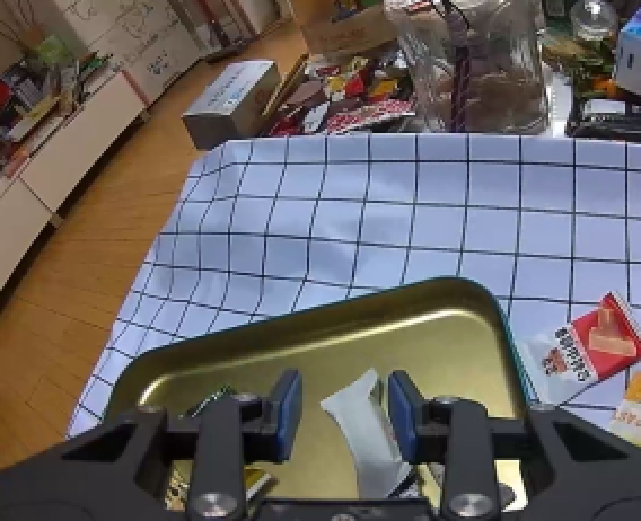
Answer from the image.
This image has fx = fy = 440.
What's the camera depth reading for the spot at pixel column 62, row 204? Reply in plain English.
About 1.778 metres from the camera.
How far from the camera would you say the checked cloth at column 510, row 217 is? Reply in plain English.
About 0.297 metres from the camera.
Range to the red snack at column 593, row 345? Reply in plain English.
Around 0.212 metres.
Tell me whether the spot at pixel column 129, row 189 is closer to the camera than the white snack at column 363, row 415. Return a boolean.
False
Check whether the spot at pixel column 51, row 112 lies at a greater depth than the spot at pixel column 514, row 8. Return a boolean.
True
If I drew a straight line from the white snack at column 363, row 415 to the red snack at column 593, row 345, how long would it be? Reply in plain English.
Around 0.140 metres, point to point.
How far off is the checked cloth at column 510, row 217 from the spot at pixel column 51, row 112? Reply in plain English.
The distance is about 2.058 metres.
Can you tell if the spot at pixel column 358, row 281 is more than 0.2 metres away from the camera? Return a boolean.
True
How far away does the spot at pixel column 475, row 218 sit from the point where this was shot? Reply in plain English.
I'd estimate 0.309 metres.
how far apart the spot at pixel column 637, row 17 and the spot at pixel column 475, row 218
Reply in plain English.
My estimate is 0.245 metres.
